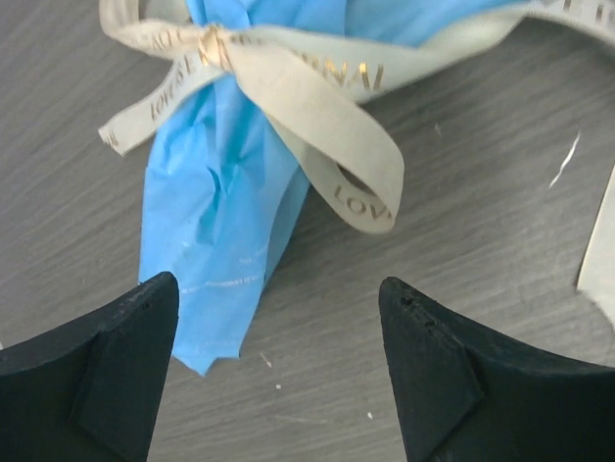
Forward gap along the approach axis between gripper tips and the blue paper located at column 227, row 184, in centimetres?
7.9 centimetres.
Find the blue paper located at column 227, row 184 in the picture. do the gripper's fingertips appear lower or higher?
Lower.
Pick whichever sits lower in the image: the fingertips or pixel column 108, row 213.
The fingertips.
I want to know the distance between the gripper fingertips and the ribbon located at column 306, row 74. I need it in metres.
0.076 metres.
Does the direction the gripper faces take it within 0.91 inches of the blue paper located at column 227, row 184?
No.
